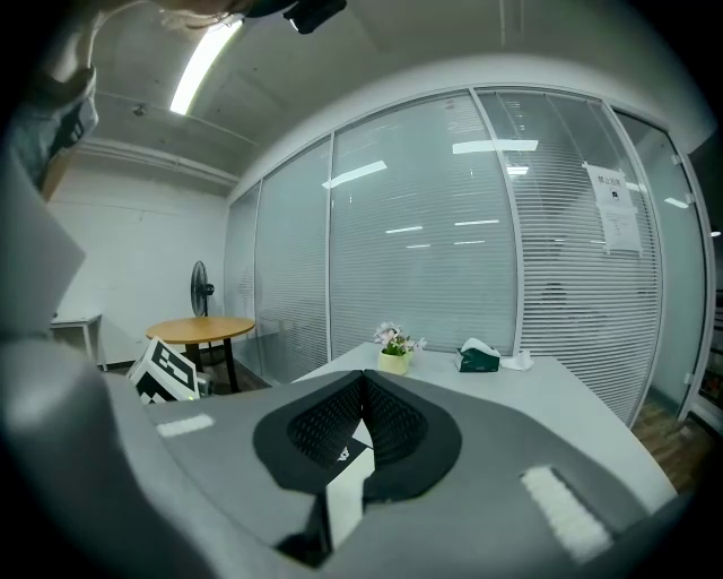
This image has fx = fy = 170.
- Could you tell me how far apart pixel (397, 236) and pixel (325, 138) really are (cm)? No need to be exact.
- 117 centimetres
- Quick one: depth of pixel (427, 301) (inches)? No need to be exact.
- 33 inches
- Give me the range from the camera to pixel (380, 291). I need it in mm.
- 964 millimetres
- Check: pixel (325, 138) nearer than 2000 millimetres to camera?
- yes
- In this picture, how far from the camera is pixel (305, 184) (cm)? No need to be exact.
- 128 centimetres
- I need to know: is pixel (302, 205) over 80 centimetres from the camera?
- yes
